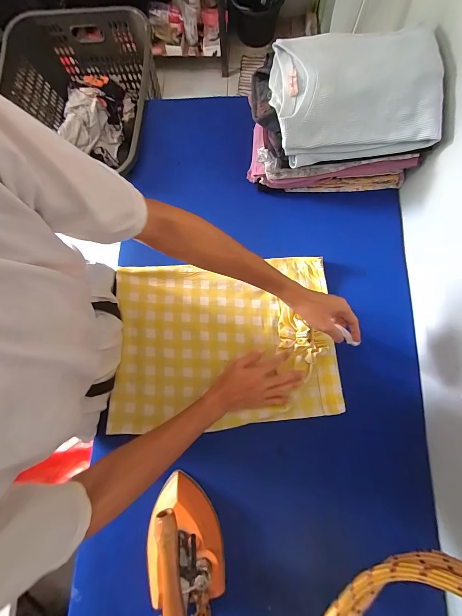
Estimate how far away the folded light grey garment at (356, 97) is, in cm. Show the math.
Opposite edges: (270, 98), (443, 98)
True size ≈ 33.1 cm
Size in the image = 443 - 270 = 173 px
Focal length ≈ 270 px
Distance = focal length × true size / size in the image = 270 × 33.1 / 173 = 51.7 cm
